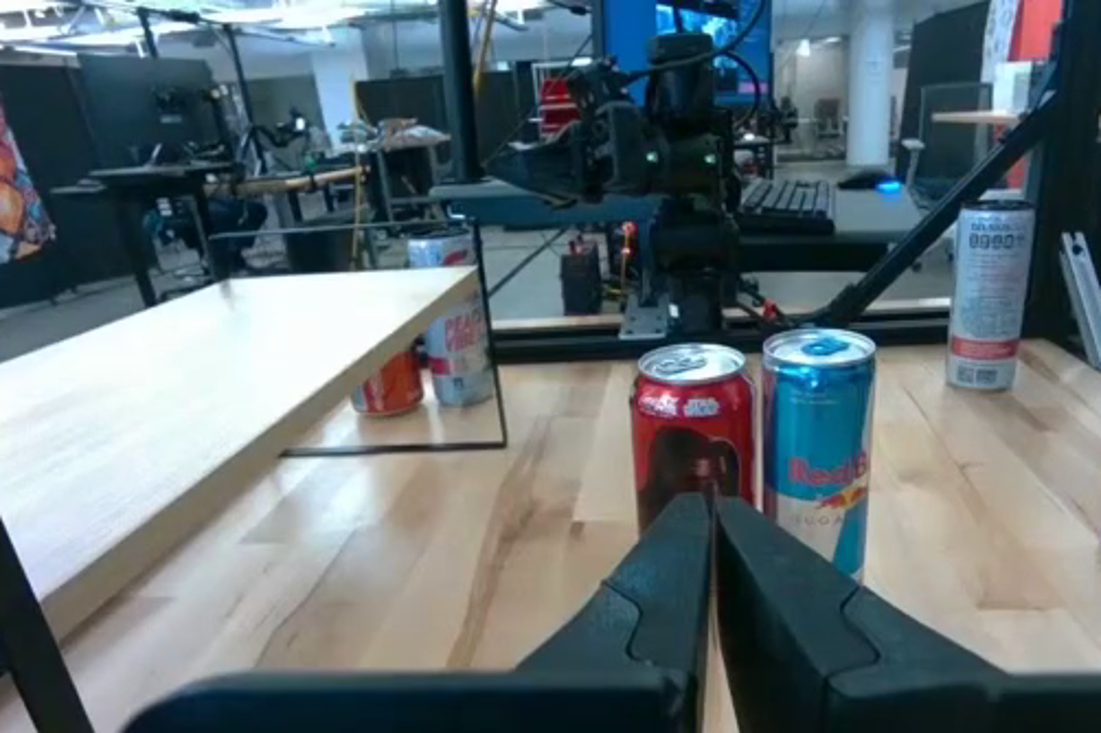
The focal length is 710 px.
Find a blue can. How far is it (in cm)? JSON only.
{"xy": [821, 365], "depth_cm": 31.5}
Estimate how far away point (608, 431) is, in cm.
58.7
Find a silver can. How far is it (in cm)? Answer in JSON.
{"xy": [455, 339], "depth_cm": 61.7}
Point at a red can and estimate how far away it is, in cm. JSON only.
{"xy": [694, 391], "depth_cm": 33.6}
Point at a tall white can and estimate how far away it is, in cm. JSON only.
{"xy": [996, 220], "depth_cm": 55.5}
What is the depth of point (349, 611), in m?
0.39
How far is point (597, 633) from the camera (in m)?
0.06
